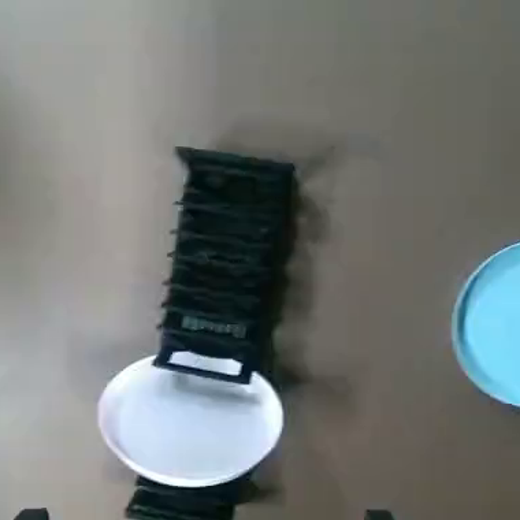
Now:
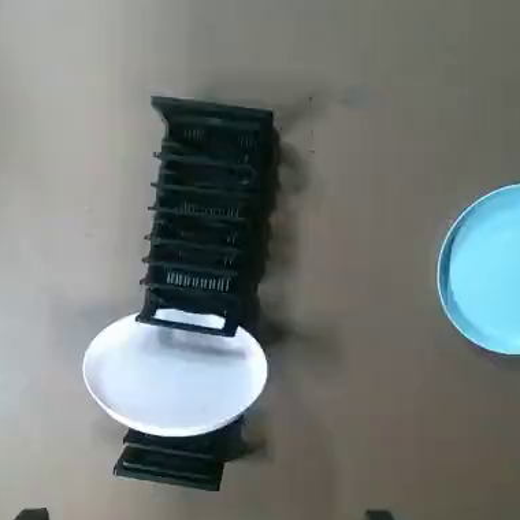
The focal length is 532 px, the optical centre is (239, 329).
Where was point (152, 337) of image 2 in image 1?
[167, 380]
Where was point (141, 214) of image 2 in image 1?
[160, 258]
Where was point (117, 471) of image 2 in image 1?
[127, 514]
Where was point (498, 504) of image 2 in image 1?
out of view
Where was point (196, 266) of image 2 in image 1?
[213, 312]
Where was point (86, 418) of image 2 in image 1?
[98, 456]
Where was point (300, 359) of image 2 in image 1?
[314, 404]
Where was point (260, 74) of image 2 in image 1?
[281, 125]
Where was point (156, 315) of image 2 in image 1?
[172, 359]
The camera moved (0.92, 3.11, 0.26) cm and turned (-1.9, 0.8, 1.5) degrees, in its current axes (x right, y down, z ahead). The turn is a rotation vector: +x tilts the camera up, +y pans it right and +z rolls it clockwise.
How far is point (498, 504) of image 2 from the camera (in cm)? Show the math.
Match in image 1: out of view, so can't triangulate
Depth: about 63.8 cm
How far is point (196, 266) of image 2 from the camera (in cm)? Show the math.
Match in image 1: (213, 312)
Lens distortion: small
With the camera's turn undone = (213, 312) rotated by (1.9, -0.8, -1.5) degrees = (205, 295)
Shift in y = 295 - 266 = 29 px
Pixels from centre = 295 - 329 = -34 px
Depth = (focal length * move down - pixels from centre * move ahead) / shift = (532 * 3.11 - (-34) * 0.26) / 29 = (1654.52 - (-8.84)) / 29 = 1663.36 / 29 = 57.4 cm
